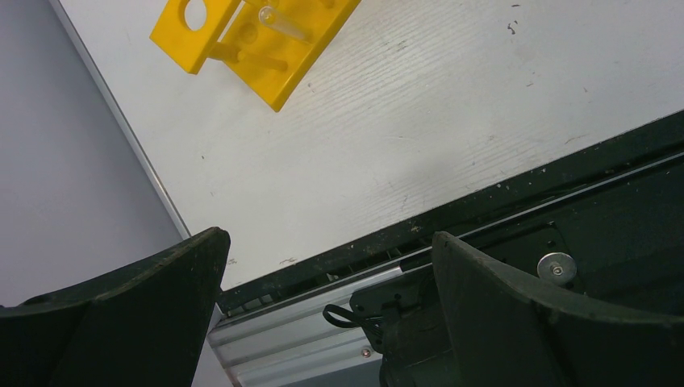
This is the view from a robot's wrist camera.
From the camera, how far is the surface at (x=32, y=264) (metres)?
0.299 m
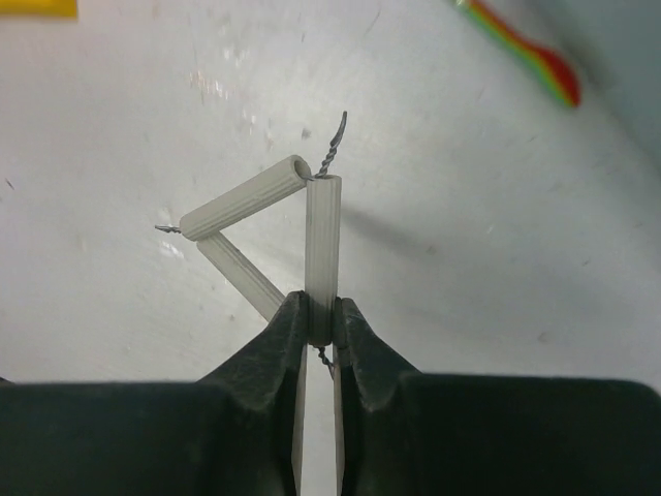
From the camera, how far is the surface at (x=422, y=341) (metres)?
0.256 m
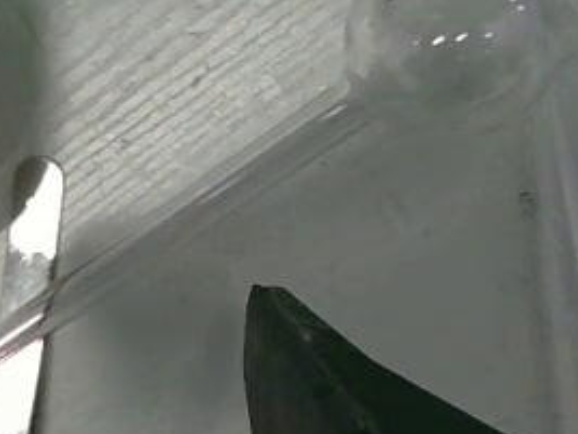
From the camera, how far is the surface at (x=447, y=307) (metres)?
0.163 m
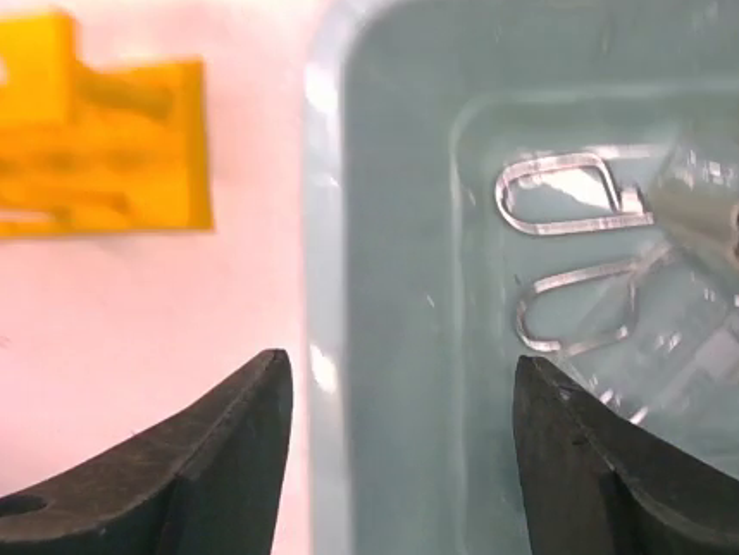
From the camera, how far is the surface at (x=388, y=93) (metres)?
0.225 m
